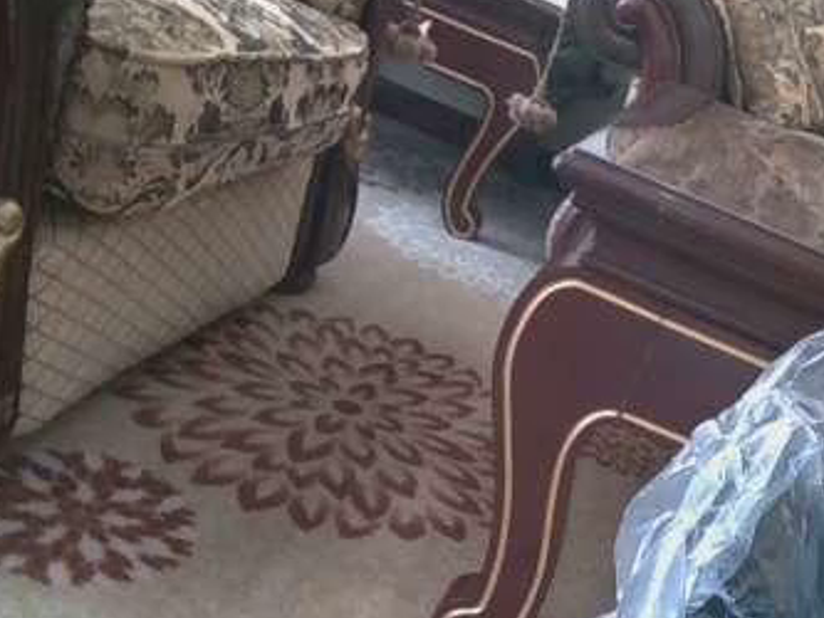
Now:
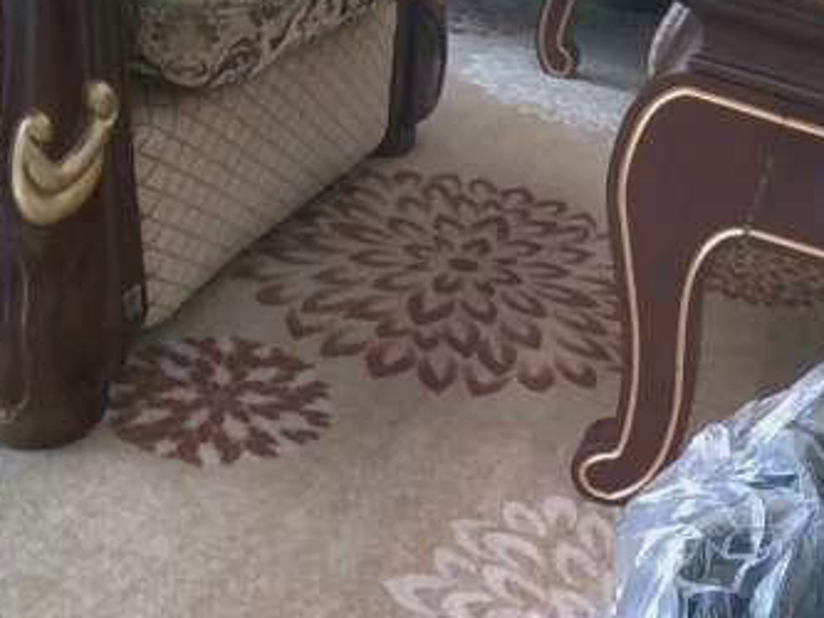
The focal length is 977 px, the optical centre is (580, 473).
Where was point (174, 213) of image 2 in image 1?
[61, 329]
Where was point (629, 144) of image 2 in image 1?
[519, 323]
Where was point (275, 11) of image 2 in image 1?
[196, 155]
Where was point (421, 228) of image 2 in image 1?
[309, 367]
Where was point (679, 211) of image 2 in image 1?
[559, 388]
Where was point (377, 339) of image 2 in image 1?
[251, 472]
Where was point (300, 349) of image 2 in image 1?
[171, 474]
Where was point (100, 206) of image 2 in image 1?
out of view
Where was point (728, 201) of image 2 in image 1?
[606, 384]
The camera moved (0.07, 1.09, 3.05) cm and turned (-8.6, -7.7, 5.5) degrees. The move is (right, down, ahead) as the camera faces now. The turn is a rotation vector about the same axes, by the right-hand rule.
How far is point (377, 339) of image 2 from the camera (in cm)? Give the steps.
Same point in image 1: (251, 472)
Lens distortion: small
Corrected for the turn = (251, 472) rotated by (8.6, 7.7, -5.5) degrees = (384, 352)
Parallax in y = 352 - 339 = 13 px
Pixels from centre = 352 - 473 = -121 px
Depth = (focal length * move down - pixels from centre * move ahead) / parallax = (977 * 1.09 - (-121) * 3.05) / 13 = (1064.93 - (-369.05)) / 13 = 1433.98 / 13 = 110.3 cm
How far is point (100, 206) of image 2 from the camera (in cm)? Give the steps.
Same point in image 1: out of view, so can't triangulate
Depth by eye ~ 77.7 cm
